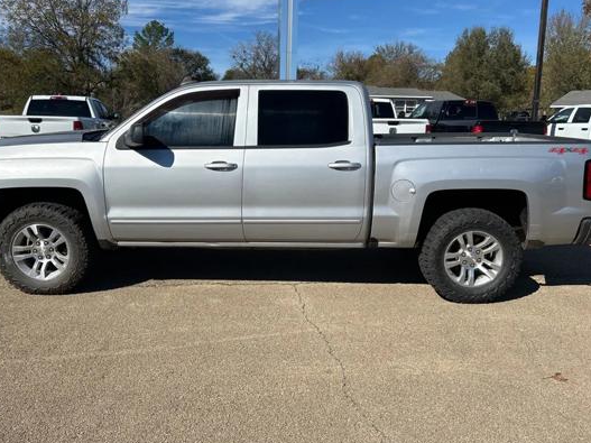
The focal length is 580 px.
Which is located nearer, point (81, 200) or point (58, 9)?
point (81, 200)

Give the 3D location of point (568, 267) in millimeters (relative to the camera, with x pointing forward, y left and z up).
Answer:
(6567, -3009, -506)

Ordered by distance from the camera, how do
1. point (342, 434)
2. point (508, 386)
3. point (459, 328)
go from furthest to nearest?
point (459, 328) > point (508, 386) > point (342, 434)

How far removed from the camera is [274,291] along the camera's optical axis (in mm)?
5449

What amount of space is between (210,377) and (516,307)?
2.89 m

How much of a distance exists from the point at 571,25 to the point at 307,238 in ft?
206

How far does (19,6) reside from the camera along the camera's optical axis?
97.0 feet

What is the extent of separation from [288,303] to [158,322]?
3.78 feet

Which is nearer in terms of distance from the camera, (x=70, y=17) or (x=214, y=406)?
(x=214, y=406)

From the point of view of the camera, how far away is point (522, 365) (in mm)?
4051

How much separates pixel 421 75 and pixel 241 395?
72.2 m

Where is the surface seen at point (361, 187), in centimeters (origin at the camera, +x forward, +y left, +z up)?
(504, -57, 29)

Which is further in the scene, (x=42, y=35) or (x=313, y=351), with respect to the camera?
(x=42, y=35)

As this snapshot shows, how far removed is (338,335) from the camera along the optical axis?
4.45 meters

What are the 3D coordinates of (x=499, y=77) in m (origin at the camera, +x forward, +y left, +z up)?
(59.62, -20.73, 14.61)

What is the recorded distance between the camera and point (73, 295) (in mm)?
5197

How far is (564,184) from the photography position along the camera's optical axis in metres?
5.10

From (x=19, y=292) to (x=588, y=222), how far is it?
5106 mm

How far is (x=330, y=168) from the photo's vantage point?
5005 mm

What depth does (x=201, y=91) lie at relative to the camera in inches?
200

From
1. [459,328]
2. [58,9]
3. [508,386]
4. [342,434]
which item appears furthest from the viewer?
[58,9]

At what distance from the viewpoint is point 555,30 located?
59458mm

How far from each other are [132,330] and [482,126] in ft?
34.2
